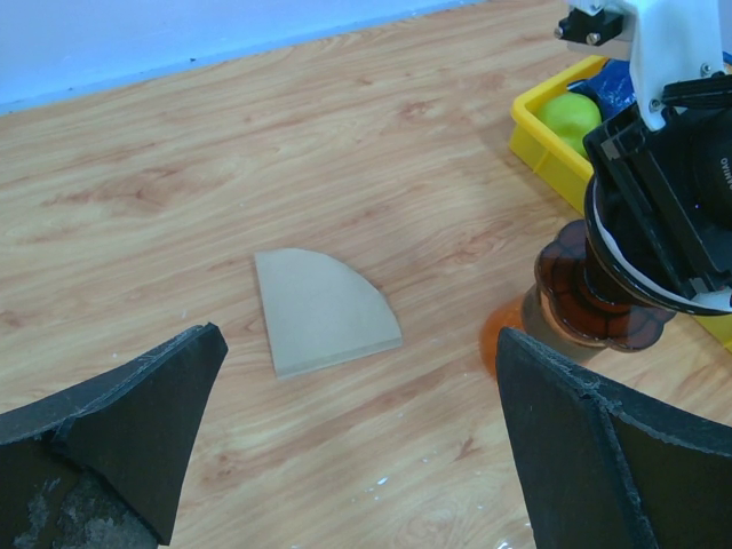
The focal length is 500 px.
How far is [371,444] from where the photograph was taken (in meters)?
0.40

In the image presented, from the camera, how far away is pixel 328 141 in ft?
1.78

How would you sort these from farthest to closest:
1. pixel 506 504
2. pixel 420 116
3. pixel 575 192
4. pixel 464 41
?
pixel 464 41
pixel 420 116
pixel 575 192
pixel 506 504

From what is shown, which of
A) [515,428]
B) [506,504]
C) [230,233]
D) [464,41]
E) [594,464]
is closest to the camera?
[594,464]

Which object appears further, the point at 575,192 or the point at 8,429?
the point at 575,192

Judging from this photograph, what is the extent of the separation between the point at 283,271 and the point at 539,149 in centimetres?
29.5

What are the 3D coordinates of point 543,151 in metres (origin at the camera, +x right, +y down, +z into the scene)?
(0.185, -0.128, 0.518)

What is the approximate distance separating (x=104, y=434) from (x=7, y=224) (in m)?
0.48

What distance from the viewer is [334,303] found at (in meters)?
0.44

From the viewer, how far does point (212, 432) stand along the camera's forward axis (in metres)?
0.39

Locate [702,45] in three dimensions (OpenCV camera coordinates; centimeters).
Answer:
(15.6, -10.6, 23.0)

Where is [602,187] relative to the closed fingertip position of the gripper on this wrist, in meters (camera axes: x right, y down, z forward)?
(0.127, -0.064, 0.109)

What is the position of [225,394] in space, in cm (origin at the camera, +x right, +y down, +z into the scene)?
(-11.6, 9.8, 40.4)

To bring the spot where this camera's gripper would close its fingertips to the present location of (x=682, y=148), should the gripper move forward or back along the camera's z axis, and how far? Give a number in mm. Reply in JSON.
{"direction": "forward", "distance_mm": 76}

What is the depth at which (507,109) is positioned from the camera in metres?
0.60

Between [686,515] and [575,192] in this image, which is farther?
[575,192]

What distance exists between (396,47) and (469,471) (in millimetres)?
505

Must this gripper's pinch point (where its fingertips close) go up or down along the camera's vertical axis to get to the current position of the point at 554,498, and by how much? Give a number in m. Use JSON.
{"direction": "down", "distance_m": 0.029}

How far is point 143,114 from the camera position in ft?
1.75

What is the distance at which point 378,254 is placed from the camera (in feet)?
1.58

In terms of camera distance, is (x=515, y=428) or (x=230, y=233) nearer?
(x=515, y=428)

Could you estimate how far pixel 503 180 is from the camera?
54.4 cm

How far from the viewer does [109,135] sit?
1.689ft

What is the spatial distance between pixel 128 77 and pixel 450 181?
0.39 m

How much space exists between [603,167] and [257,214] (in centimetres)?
32.8

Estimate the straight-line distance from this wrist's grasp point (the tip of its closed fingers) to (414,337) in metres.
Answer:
0.30
